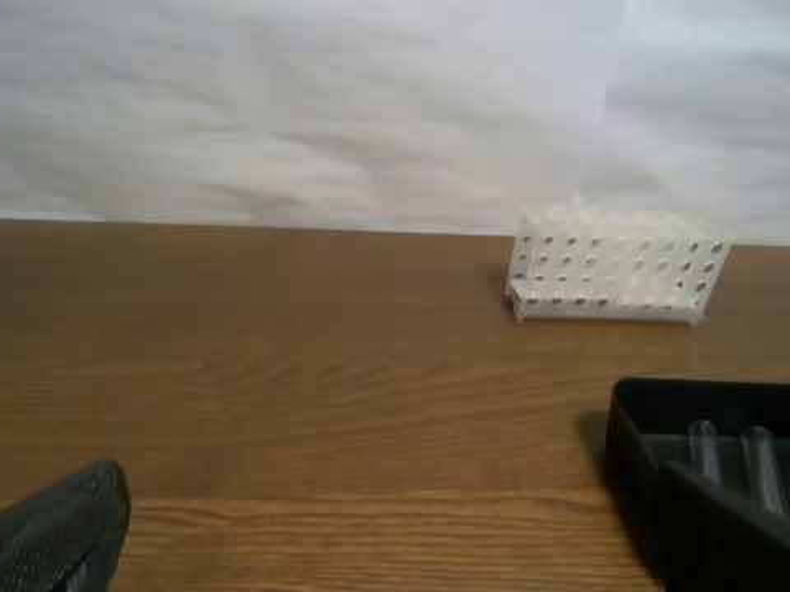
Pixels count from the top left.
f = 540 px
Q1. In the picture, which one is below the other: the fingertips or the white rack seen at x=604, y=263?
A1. The fingertips.

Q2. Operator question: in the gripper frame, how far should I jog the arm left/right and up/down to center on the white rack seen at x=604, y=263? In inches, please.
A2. Right 6.8 inches; down 4.4 inches.

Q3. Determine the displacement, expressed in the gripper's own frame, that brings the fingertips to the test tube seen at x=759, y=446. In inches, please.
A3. Right 9.6 inches; down 7.1 inches; forward 8.8 inches.

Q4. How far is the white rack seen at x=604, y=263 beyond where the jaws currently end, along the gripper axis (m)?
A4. 0.378 meters.

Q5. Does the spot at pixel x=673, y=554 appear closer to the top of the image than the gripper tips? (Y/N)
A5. N.

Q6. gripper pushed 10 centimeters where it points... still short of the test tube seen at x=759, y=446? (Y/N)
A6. Y.

